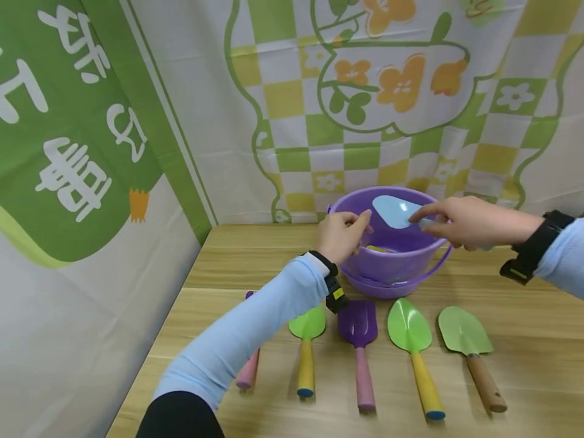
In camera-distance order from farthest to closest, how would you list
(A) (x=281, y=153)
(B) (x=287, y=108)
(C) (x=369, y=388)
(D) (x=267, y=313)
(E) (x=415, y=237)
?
(E) (x=415, y=237) → (A) (x=281, y=153) → (B) (x=287, y=108) → (C) (x=369, y=388) → (D) (x=267, y=313)

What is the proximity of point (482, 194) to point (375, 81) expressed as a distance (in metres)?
0.422

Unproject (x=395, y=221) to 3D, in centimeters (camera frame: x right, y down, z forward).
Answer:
(15.8, 0.5, 46.5)

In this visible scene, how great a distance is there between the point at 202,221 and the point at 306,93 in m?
0.454

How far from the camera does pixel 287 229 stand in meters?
0.803

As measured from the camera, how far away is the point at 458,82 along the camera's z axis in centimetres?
55.5

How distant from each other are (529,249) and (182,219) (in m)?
0.671

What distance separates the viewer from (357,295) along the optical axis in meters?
0.606

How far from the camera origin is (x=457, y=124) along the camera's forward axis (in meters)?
0.591

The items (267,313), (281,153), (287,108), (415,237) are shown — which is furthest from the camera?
(415,237)

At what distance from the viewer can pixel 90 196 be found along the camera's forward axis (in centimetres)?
46.6

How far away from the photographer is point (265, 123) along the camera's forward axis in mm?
604

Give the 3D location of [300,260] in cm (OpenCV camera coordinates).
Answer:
(1.1, 6.2, 40.2)

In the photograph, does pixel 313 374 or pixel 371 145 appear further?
pixel 371 145

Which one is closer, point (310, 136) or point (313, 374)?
point (313, 374)

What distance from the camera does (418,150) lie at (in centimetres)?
64.8

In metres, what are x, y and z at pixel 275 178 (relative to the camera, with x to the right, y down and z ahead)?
(-0.039, -0.106, 0.705)

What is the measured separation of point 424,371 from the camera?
1.538 feet

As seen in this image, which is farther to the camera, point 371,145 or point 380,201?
point 371,145

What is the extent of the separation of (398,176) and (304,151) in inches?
8.86

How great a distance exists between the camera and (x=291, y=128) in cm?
60.8

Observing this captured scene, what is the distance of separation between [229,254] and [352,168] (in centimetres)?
37.2

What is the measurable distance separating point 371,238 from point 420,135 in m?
0.275
